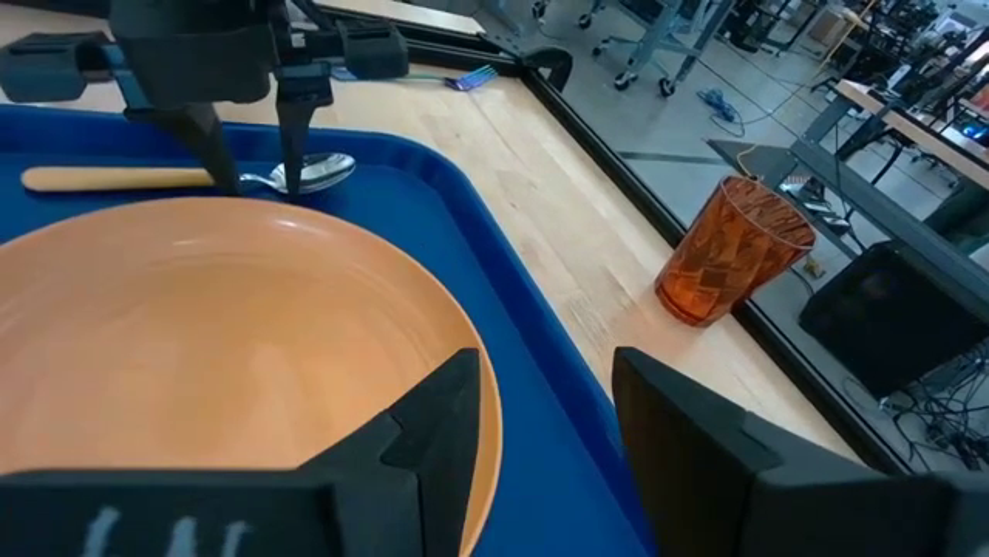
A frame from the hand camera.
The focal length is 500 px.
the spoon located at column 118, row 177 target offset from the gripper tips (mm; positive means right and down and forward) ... (-241, -10, 207)
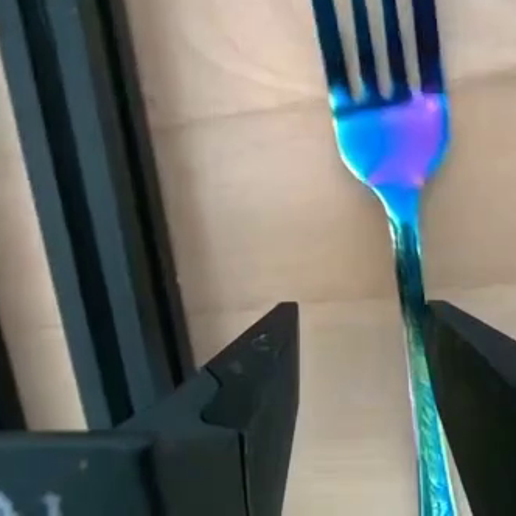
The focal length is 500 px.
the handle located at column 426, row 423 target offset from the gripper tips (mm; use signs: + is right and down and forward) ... (18, 33, 9)
